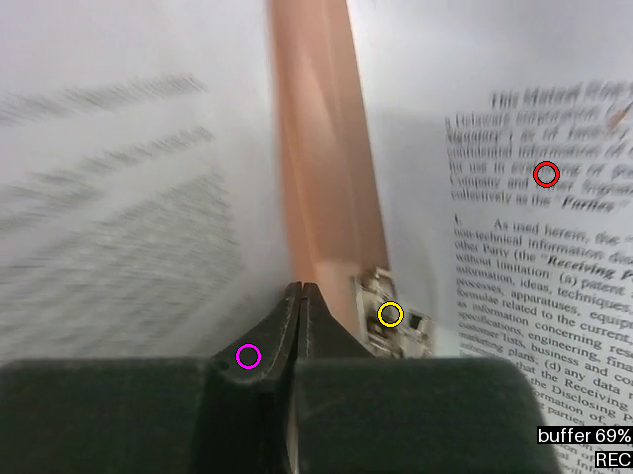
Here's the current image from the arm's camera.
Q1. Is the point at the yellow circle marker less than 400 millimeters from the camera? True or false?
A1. True

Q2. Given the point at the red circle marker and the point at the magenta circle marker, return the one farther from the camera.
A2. The point at the red circle marker

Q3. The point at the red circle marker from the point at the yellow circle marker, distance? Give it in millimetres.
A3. 90 millimeters

